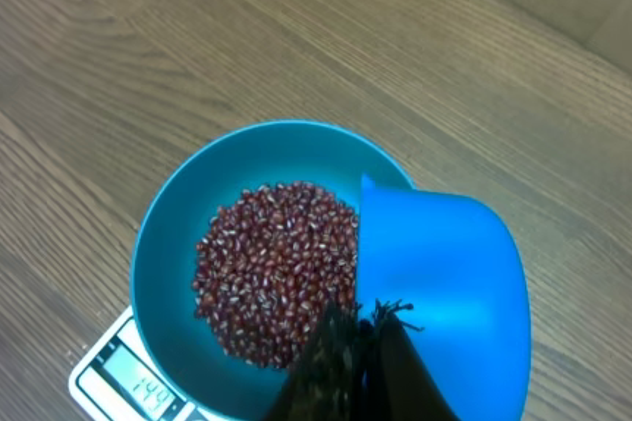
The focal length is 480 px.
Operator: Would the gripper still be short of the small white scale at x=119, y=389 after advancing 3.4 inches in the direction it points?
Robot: Yes.
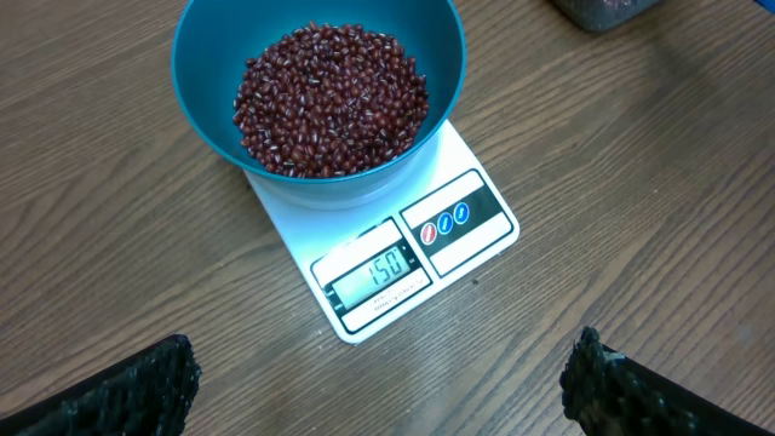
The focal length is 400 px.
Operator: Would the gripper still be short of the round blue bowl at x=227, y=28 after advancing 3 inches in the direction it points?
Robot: Yes.
